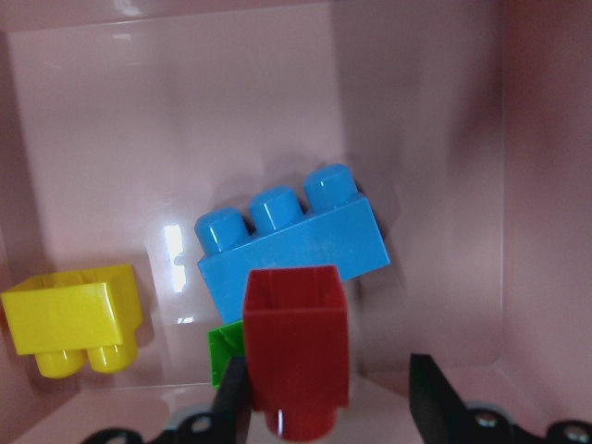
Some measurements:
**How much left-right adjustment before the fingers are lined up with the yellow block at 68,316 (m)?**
left by 0.137

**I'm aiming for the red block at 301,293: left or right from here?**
left

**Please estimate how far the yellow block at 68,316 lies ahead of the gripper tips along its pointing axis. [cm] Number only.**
7.5

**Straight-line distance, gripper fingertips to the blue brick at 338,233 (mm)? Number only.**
81

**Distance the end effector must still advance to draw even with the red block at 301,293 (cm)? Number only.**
0.6

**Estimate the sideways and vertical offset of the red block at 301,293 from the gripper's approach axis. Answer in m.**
left by 0.011, up by 0.030

